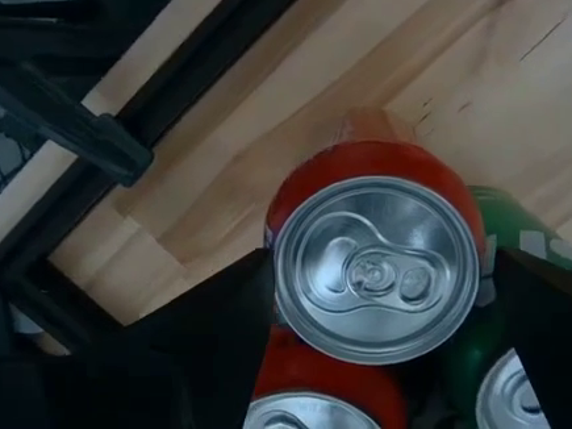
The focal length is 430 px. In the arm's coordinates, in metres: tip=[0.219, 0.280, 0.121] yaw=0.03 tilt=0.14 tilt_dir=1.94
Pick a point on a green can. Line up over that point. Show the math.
Green can: pixel (475, 352)
Where the gripper would land: (381, 270)
Error right in the picture ≈ 0.028 m
Error up in the picture ≈ -0.028 m
Picture right, in the arm's axes = (cos(yaw), sin(yaw)) = (cos(0.03), sin(0.03)) = (1.000, 0.030)
Picture up, in the arm's axes = (-sin(yaw), cos(yaw)) = (-0.030, 1.000)
Move = error right × picture right + error up × picture up = 0.028 × (1.000, 0.030) + (-0.028) × (-0.030, 1.000) = (0.029, -0.027) m
Target = tip + move = (0.219, 0.280) + (0.029, -0.027) = (0.248, 0.253) m
Distance to move = √(0.029² + (-0.027)²) = 0.040 m
Lined up already (within 0.02 m)? 0.040 ≥ 0.02, so no
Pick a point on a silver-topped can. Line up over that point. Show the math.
Silver-topped can: pixel (506, 402)
Where the gripper would land: (381, 270)
Error right in the picture ≈ 0.036 m
Error up in the picture ≈ -0.038 m
Picture right, in the arm's axes = (cos(yaw), sin(yaw)) = (cos(0.03), sin(0.03)) = (1.000, 0.030)
Picture up, in the arm's axes = (-sin(yaw), cos(yaw)) = (-0.030, 1.000)
Move = error right × picture right + error up × picture up = 0.036 × (1.000, 0.030) + (-0.038) × (-0.030, 1.000) = (0.037, -0.037) m
Target = tip + move = (0.219, 0.280) + (0.037, -0.037) = (0.256, 0.243) m
Distance to move = √(0.037² + (-0.037)²) = 0.052 m
Lined up already (within 0.02 m)? 0.052 ≥ 0.02, so no
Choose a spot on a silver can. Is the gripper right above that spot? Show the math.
Silver can: pixel (379, 257)
Where the gripper would land: (381, 270)
Error right in the picture ≈ -0.001 m
Error up in the picture ≈ 0.004 m
Picture right, in the arm's axes = (cos(yaw), sin(yaw)) = (cos(0.03), sin(0.03)) = (1.000, 0.030)
Picture up, in the arm's axes = (-sin(yaw), cos(yaw)) = (-0.030, 1.000)
Move = error right × picture right + error up × picture up = -0.001 × (1.000, 0.030) + 0.004 × (-0.030, 1.000) = (-0.001, 0.004) m
Target = tip + move = (0.219, 0.280) + (-0.001, 0.004) = (0.218, 0.284) m
Distance to move = √((-0.001)² + 0.004²) = 0.004 m
Lined up (within 0.02 m)? 0.004 < 0.02, so yes
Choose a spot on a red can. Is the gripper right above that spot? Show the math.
Red can: pixel (296, 370)
Where the gripper would land: (381, 270)
Error right in the picture ≈ -0.024 m
Error up in the picture ≈ -0.036 m
Picture right, in the arm's axes = (cos(yaw), sin(yaw)) = (cos(0.03), sin(0.03)) = (1.000, 0.030)
Picture up, in the arm's axes = (-sin(yaw), cos(yaw)) = (-0.030, 1.000)
Move = error right × picture right + error up × picture up = -0.024 × (1.000, 0.030) + (-0.036) × (-0.030, 1.000) = (-0.023, -0.037) m
Target = tip + move = (0.219, 0.280) + (-0.023, -0.037) = (0.196, 0.243) m
Distance to move = √((-0.023)² + (-0.037)²) = 0.044 m
Lined up (within 0.02 m)? 0.044 ≥ 0.02, so no
